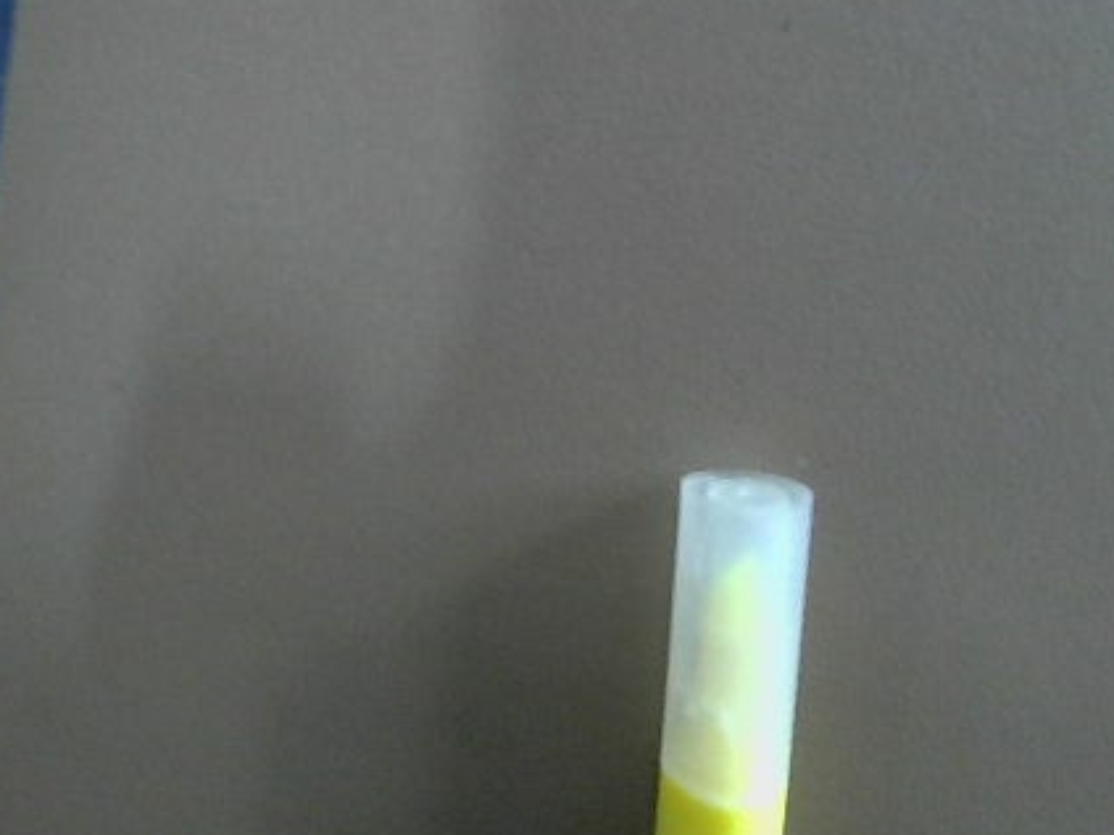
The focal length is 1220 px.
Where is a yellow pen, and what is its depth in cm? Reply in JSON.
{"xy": [746, 525], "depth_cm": 14.4}
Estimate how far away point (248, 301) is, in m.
0.150
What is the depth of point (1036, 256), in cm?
15.0
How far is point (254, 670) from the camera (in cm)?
15.4
